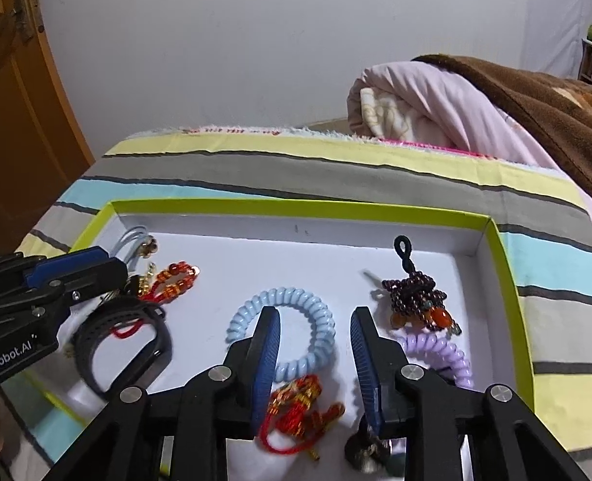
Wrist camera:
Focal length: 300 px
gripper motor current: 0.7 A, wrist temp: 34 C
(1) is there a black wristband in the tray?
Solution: Yes, on the left side.
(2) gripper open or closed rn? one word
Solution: Open
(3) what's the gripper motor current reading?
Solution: 0.7 A
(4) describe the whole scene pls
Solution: A white tray with a lime-green rim sits on a striped cover, holding coiled hair ties, beaded trinkets and a black wristband. A black two-fingered gripper reaches in from the bottom of the view. Behind it are a pink and a brown blanket, a plain pale wall and some brown wood at the left.
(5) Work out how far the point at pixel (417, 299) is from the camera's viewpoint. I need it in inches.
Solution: 5.3 inches.
